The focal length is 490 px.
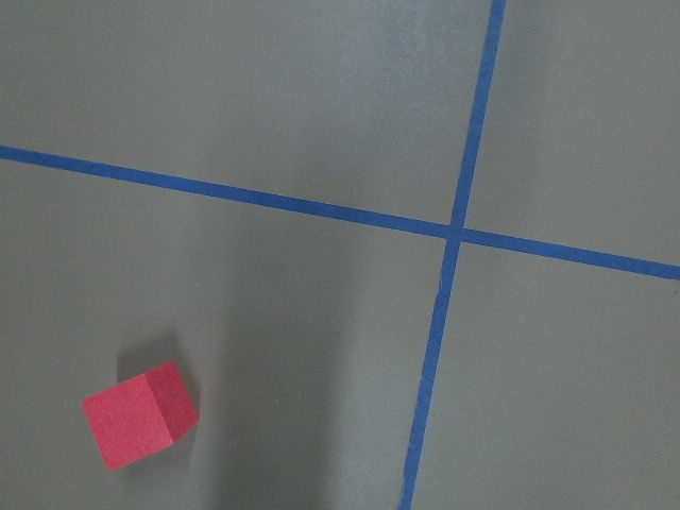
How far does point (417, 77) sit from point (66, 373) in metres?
0.352

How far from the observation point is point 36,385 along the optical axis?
38.1 centimetres

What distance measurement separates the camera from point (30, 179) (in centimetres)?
38.5

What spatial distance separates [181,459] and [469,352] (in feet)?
0.761

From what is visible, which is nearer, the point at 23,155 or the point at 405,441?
the point at 405,441

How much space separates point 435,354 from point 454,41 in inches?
9.18

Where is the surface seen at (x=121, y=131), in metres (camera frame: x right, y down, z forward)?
(-0.170, -0.095, 0.381)

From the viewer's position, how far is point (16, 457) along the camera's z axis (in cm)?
38.1

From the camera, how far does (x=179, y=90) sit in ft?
1.244

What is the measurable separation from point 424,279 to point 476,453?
132 millimetres

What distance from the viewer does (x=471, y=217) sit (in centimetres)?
36.2

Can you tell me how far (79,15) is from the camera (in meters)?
0.386

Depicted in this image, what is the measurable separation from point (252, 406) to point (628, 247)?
0.301 m

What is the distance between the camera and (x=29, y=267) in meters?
0.384

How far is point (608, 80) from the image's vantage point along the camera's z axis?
1.174 ft

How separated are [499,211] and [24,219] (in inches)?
14.43

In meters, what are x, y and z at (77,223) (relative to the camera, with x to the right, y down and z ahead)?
(-0.205, -0.023, 0.382)

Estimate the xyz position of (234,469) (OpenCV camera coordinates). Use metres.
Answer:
(-0.080, 0.163, 0.370)

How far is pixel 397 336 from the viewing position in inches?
14.33

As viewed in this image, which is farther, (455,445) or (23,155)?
(23,155)
